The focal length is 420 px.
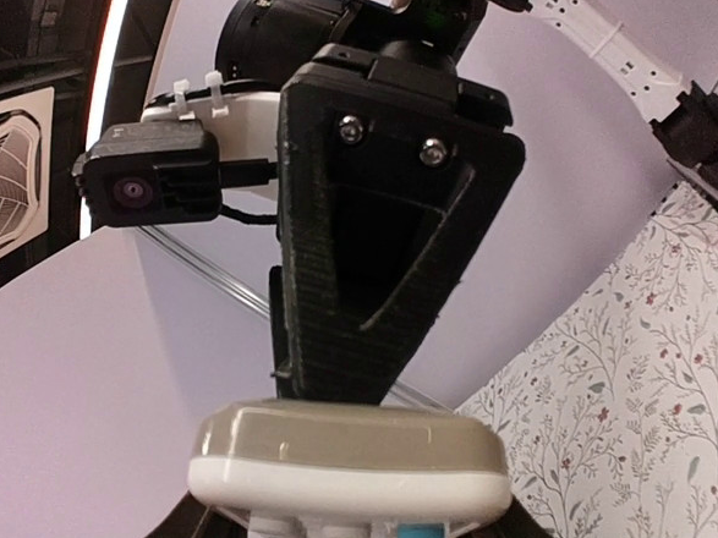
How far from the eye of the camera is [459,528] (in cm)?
5.5

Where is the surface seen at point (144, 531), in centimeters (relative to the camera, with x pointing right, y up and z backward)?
(-32.6, -41.2, -50.2)

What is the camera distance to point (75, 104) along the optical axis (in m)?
1.955

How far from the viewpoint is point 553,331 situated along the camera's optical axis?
2.191 ft

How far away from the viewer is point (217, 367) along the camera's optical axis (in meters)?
0.793

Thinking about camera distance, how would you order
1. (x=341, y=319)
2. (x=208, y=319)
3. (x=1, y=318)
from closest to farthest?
(x=341, y=319), (x=1, y=318), (x=208, y=319)

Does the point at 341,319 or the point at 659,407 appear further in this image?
the point at 659,407

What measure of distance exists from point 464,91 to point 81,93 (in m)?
2.654

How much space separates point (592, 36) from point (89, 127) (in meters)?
2.325

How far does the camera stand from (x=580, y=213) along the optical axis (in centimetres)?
64.3

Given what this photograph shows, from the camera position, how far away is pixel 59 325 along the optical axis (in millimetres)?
665

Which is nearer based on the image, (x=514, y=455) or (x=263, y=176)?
(x=263, y=176)

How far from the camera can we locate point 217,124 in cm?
13.8

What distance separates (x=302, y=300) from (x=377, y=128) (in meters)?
0.047

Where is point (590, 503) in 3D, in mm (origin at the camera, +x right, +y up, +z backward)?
(250, -254, -356)

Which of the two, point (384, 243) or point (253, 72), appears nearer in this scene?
point (384, 243)

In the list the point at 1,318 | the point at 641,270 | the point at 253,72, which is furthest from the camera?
the point at 1,318

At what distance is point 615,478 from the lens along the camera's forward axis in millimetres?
346

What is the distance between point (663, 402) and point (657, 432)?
0.033 meters

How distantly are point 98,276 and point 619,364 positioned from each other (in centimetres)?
96.6

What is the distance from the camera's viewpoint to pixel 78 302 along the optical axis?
72.1cm

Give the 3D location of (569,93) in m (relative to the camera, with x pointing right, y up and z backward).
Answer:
(0.331, 0.270, -0.556)

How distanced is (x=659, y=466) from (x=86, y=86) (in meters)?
2.705
